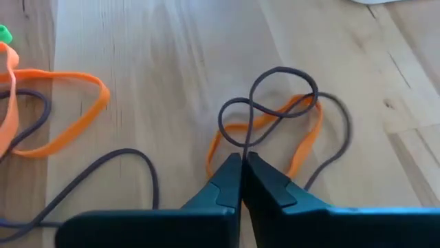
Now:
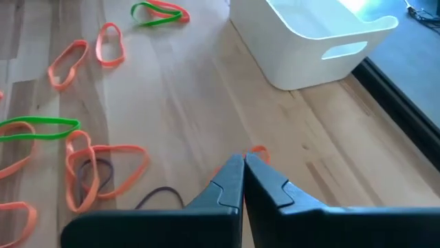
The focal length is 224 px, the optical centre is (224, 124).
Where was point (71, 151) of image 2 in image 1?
out of view
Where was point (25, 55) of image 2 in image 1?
out of view
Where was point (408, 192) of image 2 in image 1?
out of view
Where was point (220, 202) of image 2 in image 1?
on the gripper
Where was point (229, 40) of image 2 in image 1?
out of view
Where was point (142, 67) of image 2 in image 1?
out of view
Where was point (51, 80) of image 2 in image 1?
out of view
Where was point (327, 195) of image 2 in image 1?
[425, 197]
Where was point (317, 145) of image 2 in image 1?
[411, 104]
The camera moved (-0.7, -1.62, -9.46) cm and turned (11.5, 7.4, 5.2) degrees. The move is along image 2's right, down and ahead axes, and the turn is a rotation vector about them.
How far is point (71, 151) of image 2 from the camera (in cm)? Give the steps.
Same point in image 1: out of view, so can't triangulate
Depth by eye ~ 20.0 cm
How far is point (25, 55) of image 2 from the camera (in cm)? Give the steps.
Same point in image 1: out of view, so can't triangulate
Depth by eye ~ 25.9 cm
